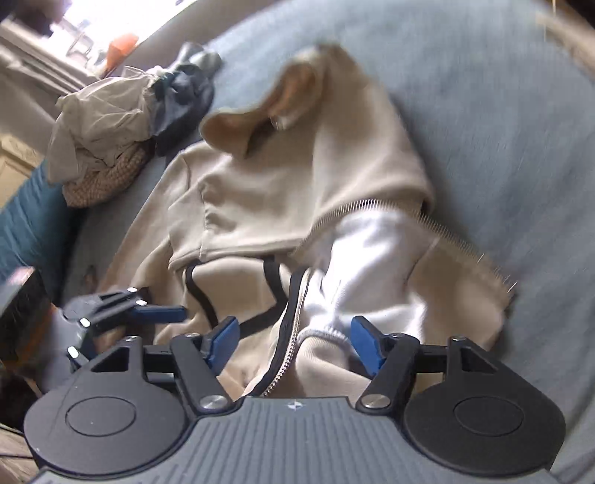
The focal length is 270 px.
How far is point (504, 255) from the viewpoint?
18.6 cm

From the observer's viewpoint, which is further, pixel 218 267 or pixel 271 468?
pixel 218 267

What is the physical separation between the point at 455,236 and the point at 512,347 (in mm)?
108

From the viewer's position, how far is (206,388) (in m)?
0.062

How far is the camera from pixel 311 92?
0.291 metres

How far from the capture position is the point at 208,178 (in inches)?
13.70

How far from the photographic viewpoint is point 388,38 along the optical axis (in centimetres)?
33.0

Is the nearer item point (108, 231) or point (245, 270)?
point (245, 270)

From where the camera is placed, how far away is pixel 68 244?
588 mm

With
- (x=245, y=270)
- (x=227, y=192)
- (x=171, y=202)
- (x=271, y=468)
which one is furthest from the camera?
(x=171, y=202)

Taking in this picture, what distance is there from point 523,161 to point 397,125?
0.446ft

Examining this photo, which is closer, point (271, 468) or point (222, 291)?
point (271, 468)

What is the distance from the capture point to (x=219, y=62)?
0.544 meters

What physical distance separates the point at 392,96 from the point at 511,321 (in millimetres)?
283

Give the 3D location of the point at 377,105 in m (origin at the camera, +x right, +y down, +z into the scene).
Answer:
(0.085, -0.159, 0.253)

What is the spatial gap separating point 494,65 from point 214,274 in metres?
0.455

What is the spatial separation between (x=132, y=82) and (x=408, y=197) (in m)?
0.687

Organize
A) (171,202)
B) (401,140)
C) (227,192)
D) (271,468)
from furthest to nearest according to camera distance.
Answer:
(171,202), (227,192), (401,140), (271,468)

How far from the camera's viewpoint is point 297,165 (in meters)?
0.309

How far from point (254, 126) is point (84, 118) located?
491mm

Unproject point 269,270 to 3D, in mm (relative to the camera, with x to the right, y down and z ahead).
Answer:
(-28, 14, 276)

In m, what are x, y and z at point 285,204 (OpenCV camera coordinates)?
(-0.013, -0.057, 0.301)

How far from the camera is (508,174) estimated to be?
198 millimetres
